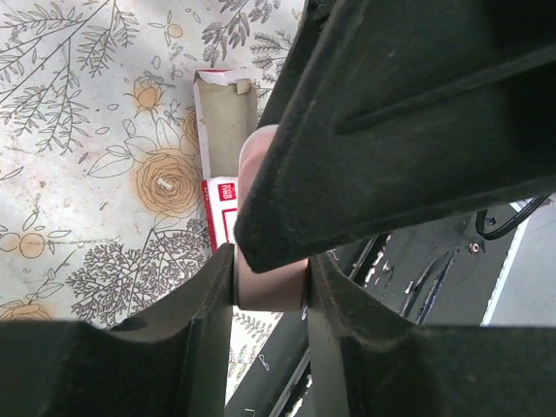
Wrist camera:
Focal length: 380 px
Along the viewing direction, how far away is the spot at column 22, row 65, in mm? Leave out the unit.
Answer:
199
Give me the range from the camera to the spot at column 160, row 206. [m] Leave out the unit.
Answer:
0.221
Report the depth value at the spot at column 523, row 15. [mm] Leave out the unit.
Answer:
60
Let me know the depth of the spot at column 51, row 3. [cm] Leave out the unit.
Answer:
20.8
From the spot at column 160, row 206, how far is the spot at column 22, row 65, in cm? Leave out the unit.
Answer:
10.3
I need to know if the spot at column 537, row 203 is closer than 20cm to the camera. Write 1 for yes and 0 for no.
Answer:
0
